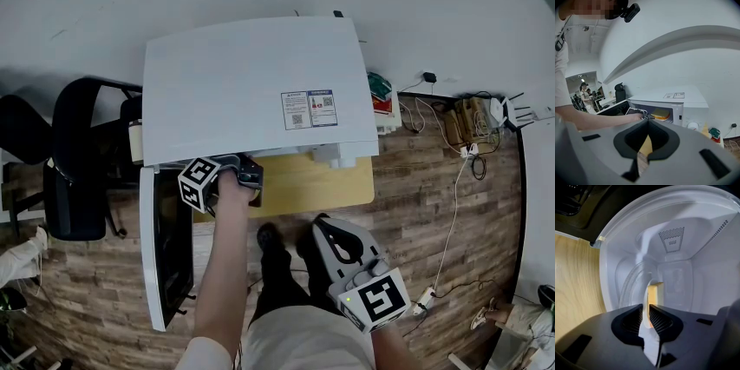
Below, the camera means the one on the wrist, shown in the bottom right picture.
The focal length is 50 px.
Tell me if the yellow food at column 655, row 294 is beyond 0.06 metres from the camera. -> yes
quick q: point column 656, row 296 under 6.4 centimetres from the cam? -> no
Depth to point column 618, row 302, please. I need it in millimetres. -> 77 millimetres
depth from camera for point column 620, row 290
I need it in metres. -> 0.084 metres
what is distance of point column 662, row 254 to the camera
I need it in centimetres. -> 21.5 centimetres
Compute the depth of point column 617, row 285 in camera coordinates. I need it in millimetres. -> 80 millimetres
